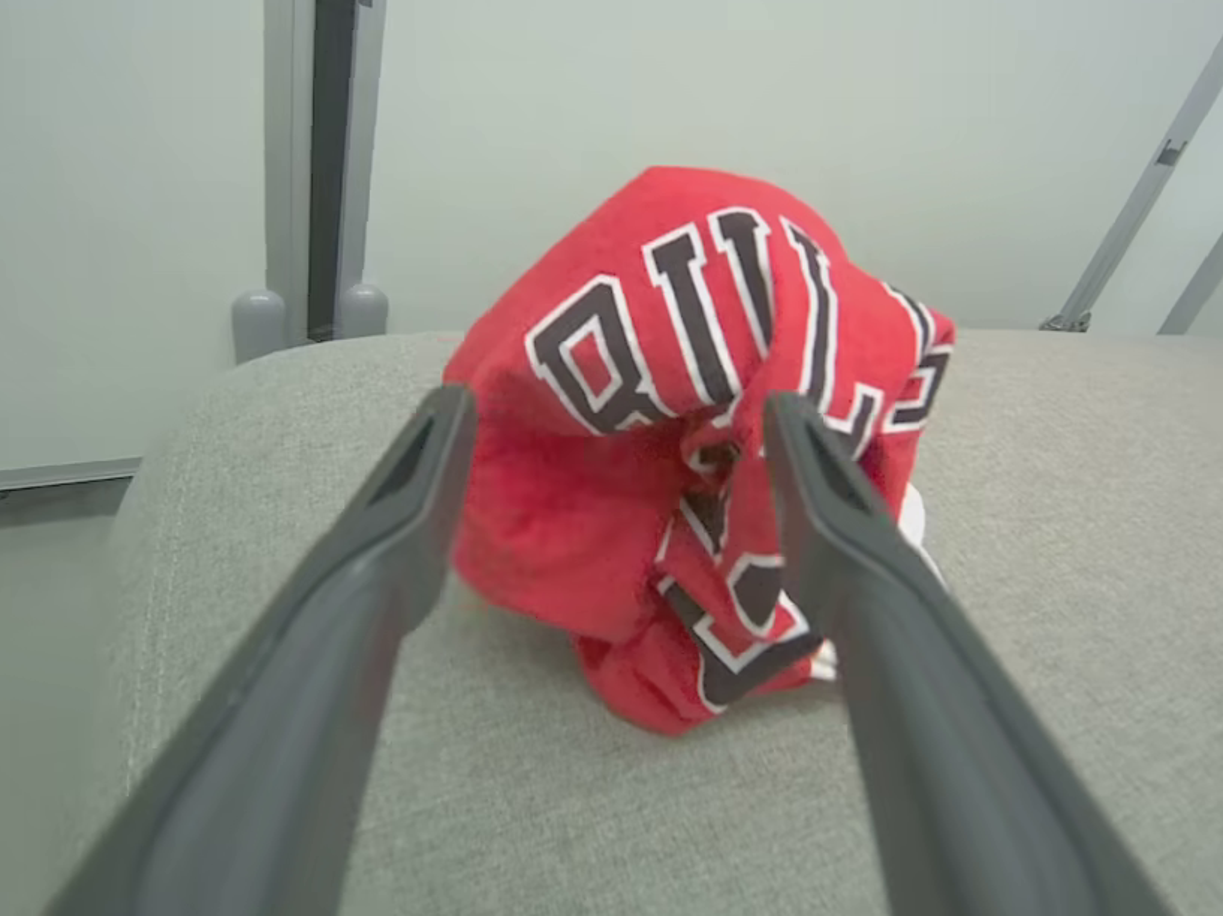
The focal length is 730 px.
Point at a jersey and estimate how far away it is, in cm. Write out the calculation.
Pixel: (693, 436)
Edges: (545, 621), (845, 251)
Size in the image = sqrt((845 - 545)^2 + (621 - 251)^2) = 476 px
Physical size: about 11.8 cm
Depth = focal length * physical size / size in the image = 730 * 11.8 / 476 = 18.1 cm
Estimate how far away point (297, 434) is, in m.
0.303
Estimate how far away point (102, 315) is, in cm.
55.3
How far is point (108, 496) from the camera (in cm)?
68.8
